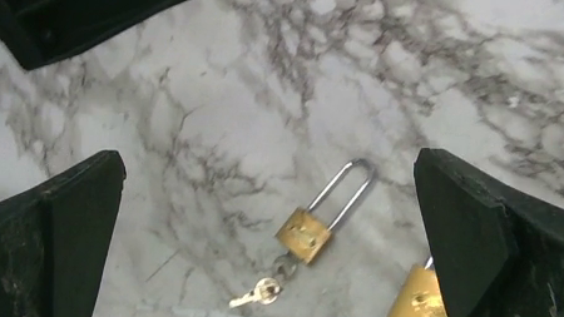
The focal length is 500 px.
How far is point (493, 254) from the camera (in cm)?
9.5
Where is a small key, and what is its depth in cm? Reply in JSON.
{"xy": [266, 292], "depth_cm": 31.8}
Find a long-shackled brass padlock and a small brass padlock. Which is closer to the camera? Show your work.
Long-shackled brass padlock: pixel (305, 236), depth: about 31.7 cm
Small brass padlock: pixel (416, 315), depth: about 27.5 cm
Compare the depths: 27.5 < 31.7
Closer to the camera: small brass padlock
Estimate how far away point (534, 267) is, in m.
0.080
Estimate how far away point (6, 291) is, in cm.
8.6
